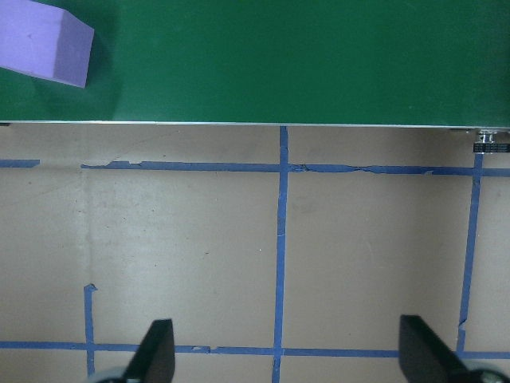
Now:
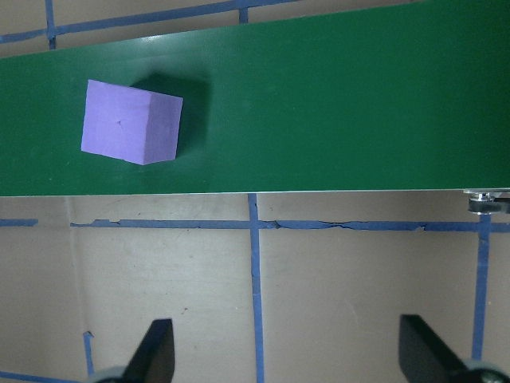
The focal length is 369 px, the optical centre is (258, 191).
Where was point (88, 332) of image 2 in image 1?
[91, 284]
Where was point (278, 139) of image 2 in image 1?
[336, 75]
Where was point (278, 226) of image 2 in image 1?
[306, 169]
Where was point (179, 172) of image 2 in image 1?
[238, 101]
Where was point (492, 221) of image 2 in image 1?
[483, 167]
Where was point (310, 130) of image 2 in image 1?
[365, 69]
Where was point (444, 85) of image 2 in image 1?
[473, 41]
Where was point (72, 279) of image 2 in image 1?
[77, 226]
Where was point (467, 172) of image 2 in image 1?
[487, 112]
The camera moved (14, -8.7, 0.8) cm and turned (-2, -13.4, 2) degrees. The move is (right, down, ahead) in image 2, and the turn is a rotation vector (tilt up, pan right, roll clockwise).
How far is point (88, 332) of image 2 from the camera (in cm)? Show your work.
In image 1: (91, 284)
Lens distortion: small
With the camera's turn undone = (91, 284) rotated by (2, 13.4, -2) degrees = (190, 268)
Disparity in x = 190 - 88 = 102 px
Pixels from centre = 190 - 258 = -68 px
Depth = (focal length * move right - pixels from centre * move ahead) / disparity = (369 * 14 - (-68) * 0.8) / 102 = (5166 - (-54.4)) / 102 = 5220.4 / 102 = 51.2 cm
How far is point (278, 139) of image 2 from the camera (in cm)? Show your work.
In image 1: (336, 75)
Lens distortion: small
With the camera's turn undone = (336, 75) rotated by (2, 13.4, -2) degrees = (429, 46)
Disparity in x = 429 - 278 = 151 px
Pixels from centre = 429 - 258 = 171 px
Depth = (focal length * move right - pixels from centre * move ahead) / disparity = (369 * 14 - 171 * 0.8) / 151 = (5166 - 136.8) / 151 = 5029.2 / 151 = 33.3 cm
